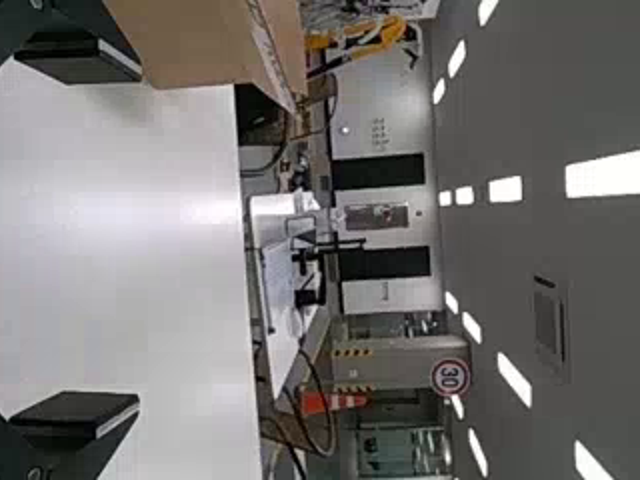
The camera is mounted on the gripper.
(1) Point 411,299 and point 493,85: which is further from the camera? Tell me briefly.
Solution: That's point 411,299.
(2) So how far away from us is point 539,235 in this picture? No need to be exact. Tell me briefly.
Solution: That's 4.3 m.
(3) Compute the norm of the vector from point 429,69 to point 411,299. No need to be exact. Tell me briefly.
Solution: Just about 5.1 m.
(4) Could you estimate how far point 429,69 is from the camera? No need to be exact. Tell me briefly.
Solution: 9.4 m, roughly.
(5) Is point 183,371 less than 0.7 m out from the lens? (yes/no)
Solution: Yes.
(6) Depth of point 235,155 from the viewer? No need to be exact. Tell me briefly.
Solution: Maybe 0.7 m.
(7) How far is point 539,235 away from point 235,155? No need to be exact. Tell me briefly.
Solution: The distance is about 4.3 m.
